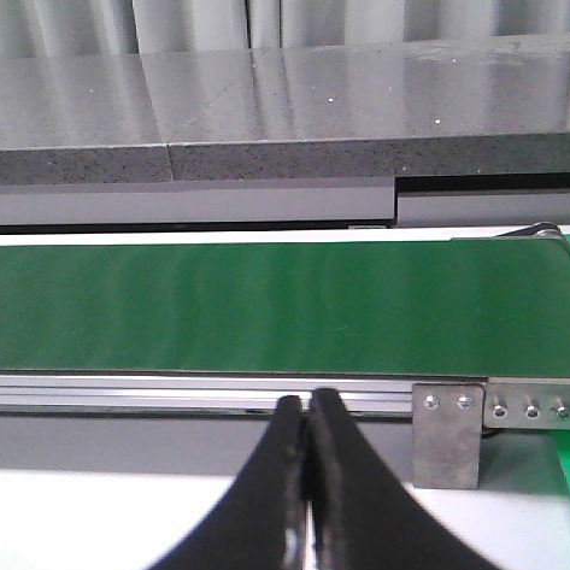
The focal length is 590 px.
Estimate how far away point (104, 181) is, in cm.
60.5
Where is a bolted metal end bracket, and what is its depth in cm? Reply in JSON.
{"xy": [446, 409], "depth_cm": 29.0}
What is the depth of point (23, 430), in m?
0.376
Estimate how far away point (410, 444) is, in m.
0.320
